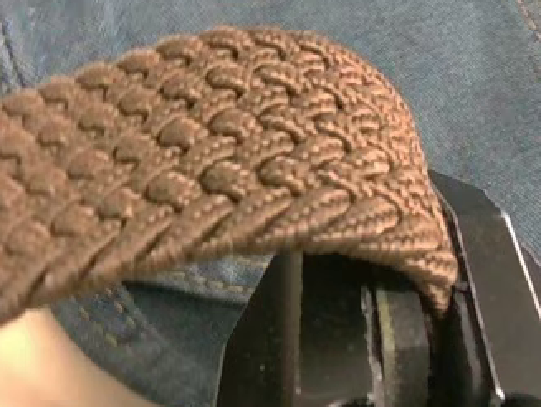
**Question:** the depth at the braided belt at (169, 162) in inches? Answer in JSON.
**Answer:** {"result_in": 2.4}

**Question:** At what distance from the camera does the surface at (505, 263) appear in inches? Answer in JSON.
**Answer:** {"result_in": 2.6}

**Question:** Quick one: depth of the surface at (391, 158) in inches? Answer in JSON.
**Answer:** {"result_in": 2.6}

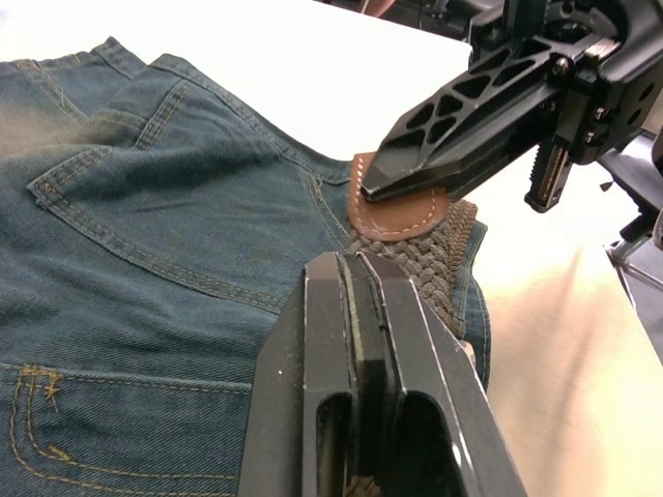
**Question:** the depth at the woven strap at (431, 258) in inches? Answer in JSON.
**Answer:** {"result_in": 4.7}

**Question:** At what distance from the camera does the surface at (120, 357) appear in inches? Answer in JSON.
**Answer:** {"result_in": 8.0}

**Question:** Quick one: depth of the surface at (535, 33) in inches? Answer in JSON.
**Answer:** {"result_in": 5.7}

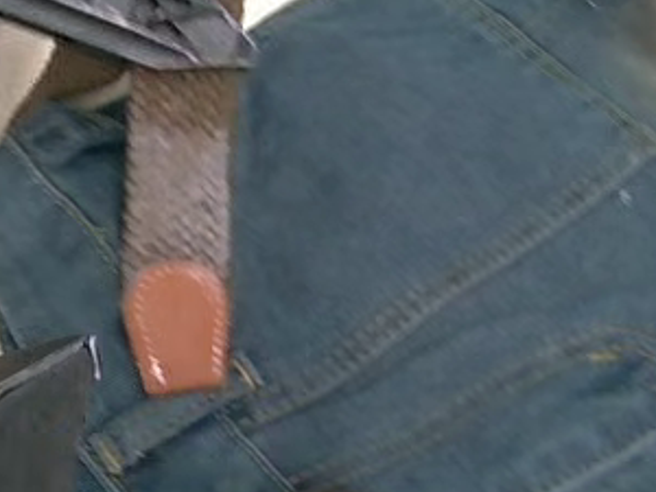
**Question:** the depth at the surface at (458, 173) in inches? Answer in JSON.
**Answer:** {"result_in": 13.3}

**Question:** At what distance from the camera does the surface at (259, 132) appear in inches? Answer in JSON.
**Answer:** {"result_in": 13.5}

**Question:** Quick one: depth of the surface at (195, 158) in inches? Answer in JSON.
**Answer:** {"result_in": 10.7}

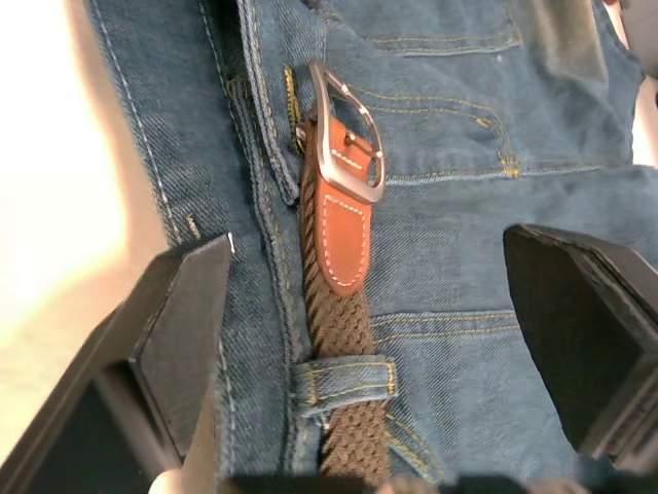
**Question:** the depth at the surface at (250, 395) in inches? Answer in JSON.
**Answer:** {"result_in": 4.1}

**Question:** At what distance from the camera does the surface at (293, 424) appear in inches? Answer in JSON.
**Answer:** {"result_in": 4.2}

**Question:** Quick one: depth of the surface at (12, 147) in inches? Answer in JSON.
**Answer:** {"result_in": 4.4}

